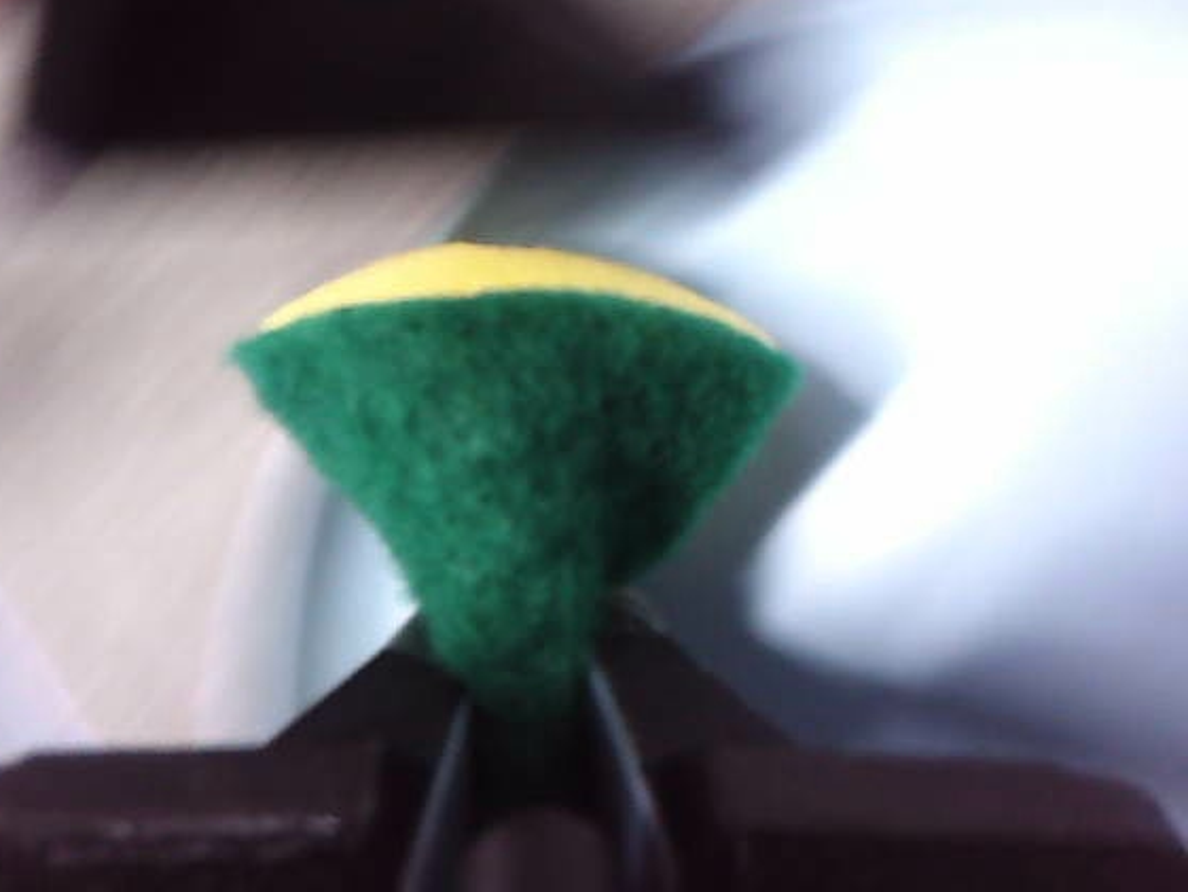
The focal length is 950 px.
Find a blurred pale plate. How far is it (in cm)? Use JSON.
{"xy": [977, 299], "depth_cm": 16.8}
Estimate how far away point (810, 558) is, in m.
0.170
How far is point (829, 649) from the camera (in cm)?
16.6
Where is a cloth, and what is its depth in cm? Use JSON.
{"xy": [524, 450], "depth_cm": 9.2}
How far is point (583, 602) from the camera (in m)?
0.095
